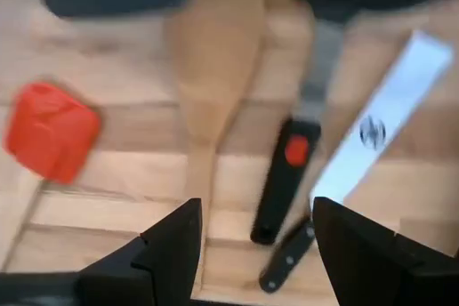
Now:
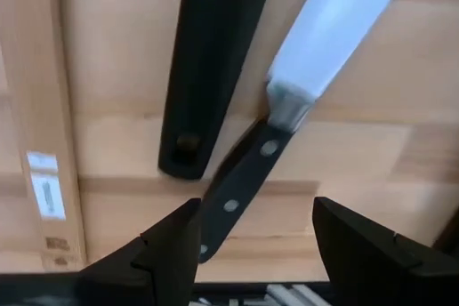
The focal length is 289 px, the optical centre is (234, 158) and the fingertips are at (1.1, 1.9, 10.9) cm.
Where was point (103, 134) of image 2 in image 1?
[223, 217]
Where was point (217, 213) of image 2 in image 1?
[283, 265]
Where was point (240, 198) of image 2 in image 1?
[294, 256]
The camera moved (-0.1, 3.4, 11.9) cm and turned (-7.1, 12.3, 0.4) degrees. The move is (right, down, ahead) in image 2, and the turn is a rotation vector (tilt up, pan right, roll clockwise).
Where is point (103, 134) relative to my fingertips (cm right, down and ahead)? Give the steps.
Same point in image 1: (223, 217)
Lens distortion: small
With the camera's turn undone = (223, 217) rotated by (7.1, -12.3, -0.4) degrees = (160, 182)
Disparity in x = 160 - 103 = 57 px
Pixels from centre = 160 - 234 = -74 px
Depth = (focal length * move right - pixels from centre * move ahead) / disparity = (289 * (-0.1) - (-74) * 11.9) / 57 = (-28.9 - (-880.6)) / 57 = 851.7 / 57 = 14.9 cm
Right of the camera = (x - centre x) * depth / focal length = (103 - 234) * 14.9 / 289 = -6.8 cm
Down from the camera = (y - centre y) * depth / focal length = (134 - 158) * 14.9 / 289 = -1.2 cm
From the fingertips = (right, down, depth) - fingertips = (-6.8, -1.2, 14.9) - (1.1, 1.9, 10.9) = (-7.9, -3.1, 4.0) cm
Between the fingers? no
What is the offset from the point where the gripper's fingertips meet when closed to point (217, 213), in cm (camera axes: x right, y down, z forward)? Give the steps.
Same point in image 1: (283, 265)
Lens distortion: small, but the shift is too small to rely on once the turn is undone
Depth ~ 16.3 cm
Right of the camera = (x - centre x) * depth / focal length = (217 - 234) * 16.3 / 289 = -1.0 cm
Down from the camera = (y - centre y) * depth / focal length = (213 - 158) * 16.3 / 289 = 3.1 cm
From the fingertips = (right, down, depth) - fingertips = (-1.0, 3.1, 16.3) - (1.1, 1.9, 10.9) = (-2.1, 1.2, 5.4) cm
Between the fingers? no
